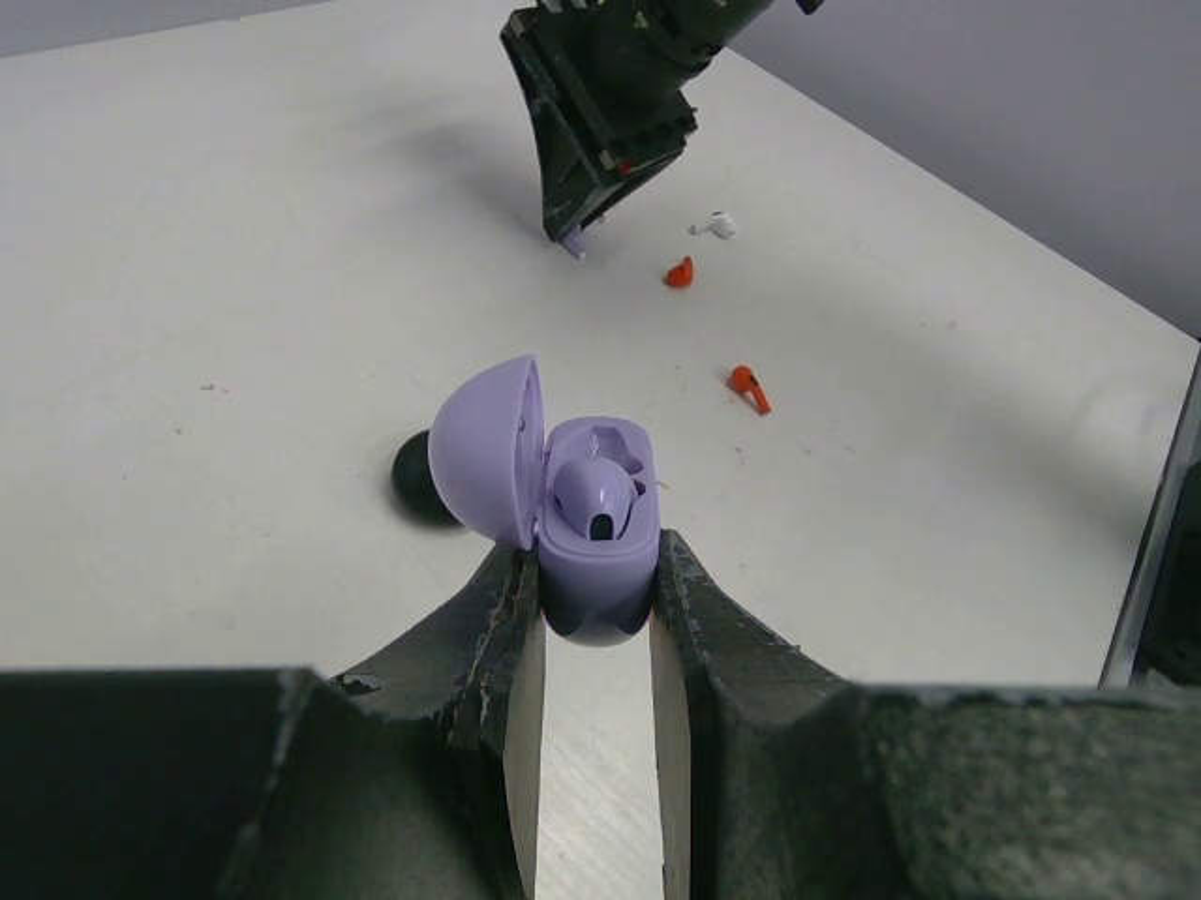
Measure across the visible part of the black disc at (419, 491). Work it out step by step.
Physical size ≈ 3.7 cm
Endpoints: (405, 442), (429, 523)
Size in the image = √((429 − 405)² + (523 − 442)²) = 84 px
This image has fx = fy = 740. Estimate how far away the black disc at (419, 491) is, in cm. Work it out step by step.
Distance from the camera = focal length × physical size ÷ size in the image = 740 × 3.7 ÷ 84 = 32.6 cm
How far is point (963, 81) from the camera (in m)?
0.651
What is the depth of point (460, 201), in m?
0.471
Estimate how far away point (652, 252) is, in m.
0.489
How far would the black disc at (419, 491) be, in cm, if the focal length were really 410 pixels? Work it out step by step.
Distance from the camera = focal length × physical size ÷ size in the image = 410 × 3.7 ÷ 84 = 18.1 cm
